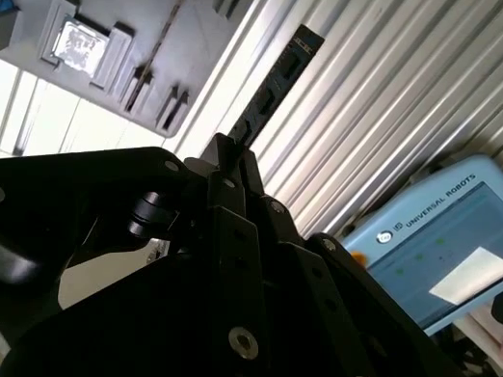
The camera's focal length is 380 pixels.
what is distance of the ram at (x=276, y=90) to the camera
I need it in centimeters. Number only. 13.9
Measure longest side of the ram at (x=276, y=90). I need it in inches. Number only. 1.9
